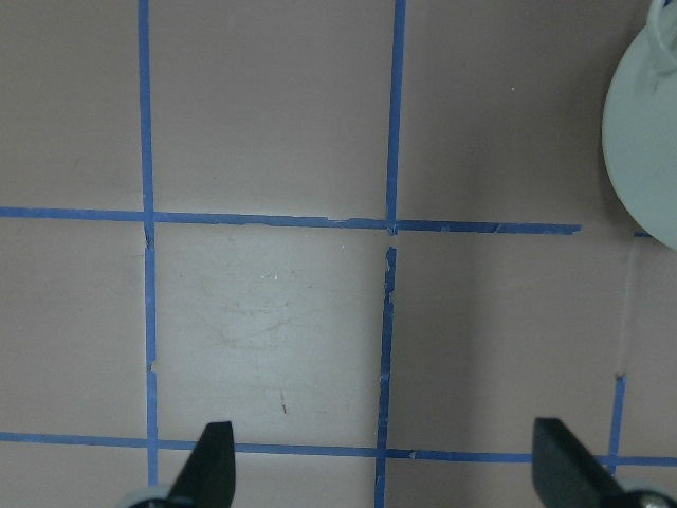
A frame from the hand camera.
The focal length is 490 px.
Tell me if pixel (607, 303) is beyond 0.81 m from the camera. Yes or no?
No
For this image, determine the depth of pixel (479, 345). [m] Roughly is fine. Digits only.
0.50
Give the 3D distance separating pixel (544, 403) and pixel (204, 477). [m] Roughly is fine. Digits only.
0.47
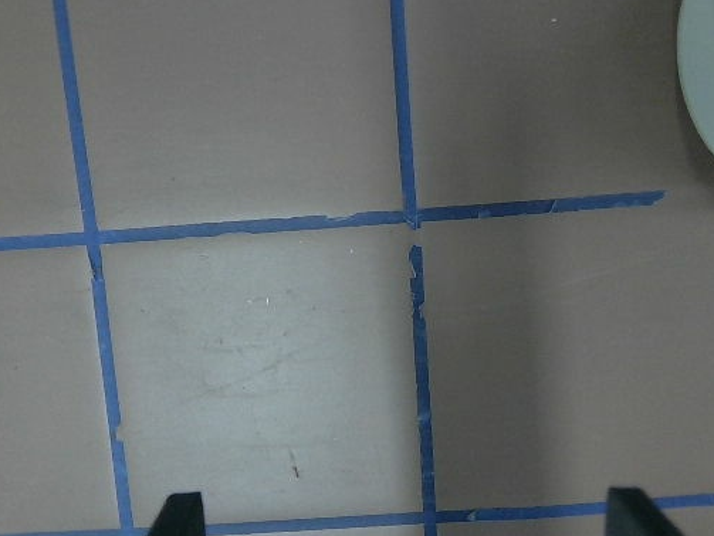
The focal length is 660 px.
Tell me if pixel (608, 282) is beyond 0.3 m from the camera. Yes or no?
Yes
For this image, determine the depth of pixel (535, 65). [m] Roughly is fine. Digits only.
0.47
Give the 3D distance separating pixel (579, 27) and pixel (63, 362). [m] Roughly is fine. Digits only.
0.46
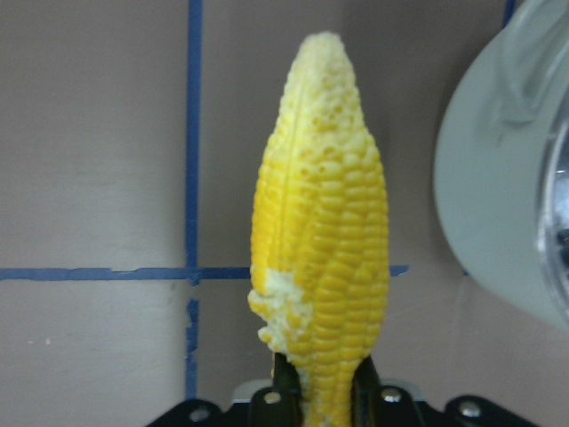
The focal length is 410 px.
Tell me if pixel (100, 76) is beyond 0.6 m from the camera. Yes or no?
No
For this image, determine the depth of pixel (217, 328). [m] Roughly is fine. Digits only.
0.35
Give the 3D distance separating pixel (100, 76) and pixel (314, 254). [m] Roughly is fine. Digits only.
0.25
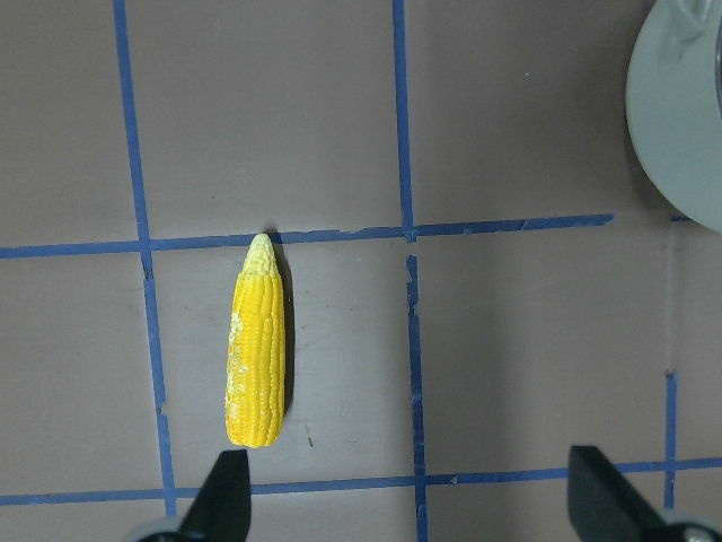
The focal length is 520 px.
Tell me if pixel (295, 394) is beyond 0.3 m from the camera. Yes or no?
Yes
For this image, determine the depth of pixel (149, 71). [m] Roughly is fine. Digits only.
0.45
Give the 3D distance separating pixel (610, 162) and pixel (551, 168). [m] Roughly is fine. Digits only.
0.05
